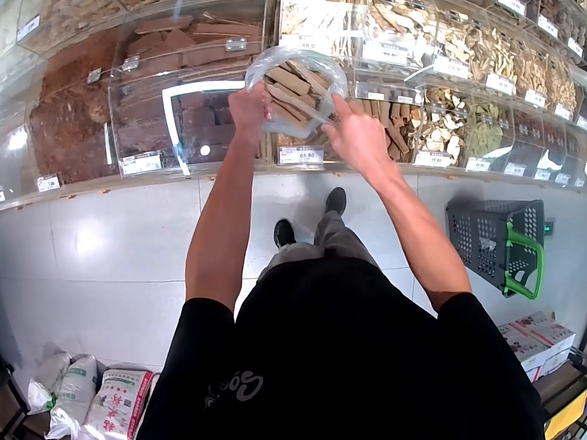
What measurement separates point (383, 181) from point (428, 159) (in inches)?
13.65

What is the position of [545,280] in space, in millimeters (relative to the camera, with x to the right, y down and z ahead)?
(2446, 545, 1804)

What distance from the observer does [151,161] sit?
0.539 metres

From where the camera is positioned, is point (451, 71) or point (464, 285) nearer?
point (464, 285)

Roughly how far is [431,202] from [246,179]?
1409 mm

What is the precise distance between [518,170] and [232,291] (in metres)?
0.893

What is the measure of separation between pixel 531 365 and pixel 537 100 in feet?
6.023

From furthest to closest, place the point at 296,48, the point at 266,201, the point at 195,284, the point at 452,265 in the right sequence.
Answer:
the point at 266,201
the point at 296,48
the point at 452,265
the point at 195,284

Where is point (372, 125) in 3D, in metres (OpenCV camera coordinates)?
(0.114, -0.143, 0.383)

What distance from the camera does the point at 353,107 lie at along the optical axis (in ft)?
1.350

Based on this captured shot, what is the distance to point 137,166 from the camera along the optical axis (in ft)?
1.752

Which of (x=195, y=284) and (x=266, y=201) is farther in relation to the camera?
(x=266, y=201)

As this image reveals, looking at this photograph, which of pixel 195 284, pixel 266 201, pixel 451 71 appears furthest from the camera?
pixel 266 201

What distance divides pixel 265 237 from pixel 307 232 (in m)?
0.221

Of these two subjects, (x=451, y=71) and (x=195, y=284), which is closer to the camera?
(x=195, y=284)

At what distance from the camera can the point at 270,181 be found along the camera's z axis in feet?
4.451

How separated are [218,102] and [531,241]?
3.522 ft

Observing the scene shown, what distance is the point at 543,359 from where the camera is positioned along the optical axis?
3.889ft

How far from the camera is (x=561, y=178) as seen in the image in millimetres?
669

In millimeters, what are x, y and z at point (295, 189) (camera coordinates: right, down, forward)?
(9, -156, 1388)

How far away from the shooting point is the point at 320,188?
1.419 meters

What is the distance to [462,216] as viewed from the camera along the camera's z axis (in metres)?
1.253

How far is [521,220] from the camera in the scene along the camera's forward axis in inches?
45.64
